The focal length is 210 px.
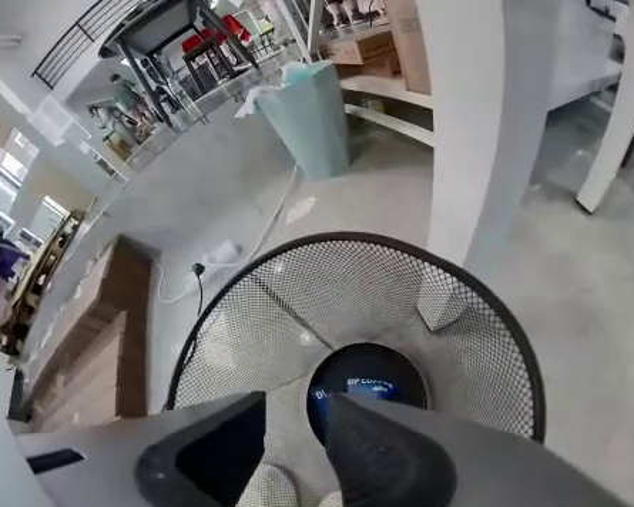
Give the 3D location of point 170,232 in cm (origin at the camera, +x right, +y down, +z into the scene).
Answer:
(-60.6, -10.3, 78.3)

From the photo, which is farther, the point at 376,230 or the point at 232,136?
the point at 232,136

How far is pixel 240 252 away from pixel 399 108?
0.754 metres

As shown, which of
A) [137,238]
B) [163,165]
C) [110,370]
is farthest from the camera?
[137,238]

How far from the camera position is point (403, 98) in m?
0.472

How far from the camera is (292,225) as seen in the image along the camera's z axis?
587 millimetres

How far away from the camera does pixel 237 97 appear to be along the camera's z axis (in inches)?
24.26

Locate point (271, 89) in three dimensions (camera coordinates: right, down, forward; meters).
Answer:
(-0.102, -0.415, 0.475)

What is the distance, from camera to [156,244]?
30.45 inches

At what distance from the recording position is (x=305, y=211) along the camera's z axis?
1.978 ft

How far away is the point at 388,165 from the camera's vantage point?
0.608 meters

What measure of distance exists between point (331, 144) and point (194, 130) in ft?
1.493

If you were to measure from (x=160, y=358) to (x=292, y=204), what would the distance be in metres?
0.605

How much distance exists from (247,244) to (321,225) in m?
0.224

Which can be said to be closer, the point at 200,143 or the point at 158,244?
the point at 200,143

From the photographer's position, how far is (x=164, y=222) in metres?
0.746

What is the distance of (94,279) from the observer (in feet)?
1.702

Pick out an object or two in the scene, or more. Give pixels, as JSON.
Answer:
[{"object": "mesh bin", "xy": [255, 315]}, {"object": "packet", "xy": [368, 385]}]
